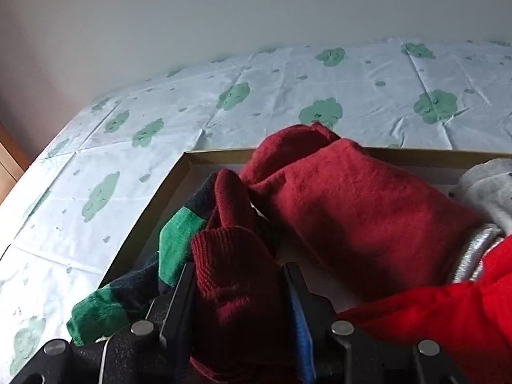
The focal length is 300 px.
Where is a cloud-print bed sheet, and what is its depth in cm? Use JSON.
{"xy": [380, 90], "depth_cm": 28.4}
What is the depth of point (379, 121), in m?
0.25
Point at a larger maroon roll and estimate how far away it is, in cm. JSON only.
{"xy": [356, 209], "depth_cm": 12.9}
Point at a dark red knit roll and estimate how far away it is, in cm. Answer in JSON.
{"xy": [235, 282], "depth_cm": 10.0}
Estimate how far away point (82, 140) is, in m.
0.46
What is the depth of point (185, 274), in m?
0.11
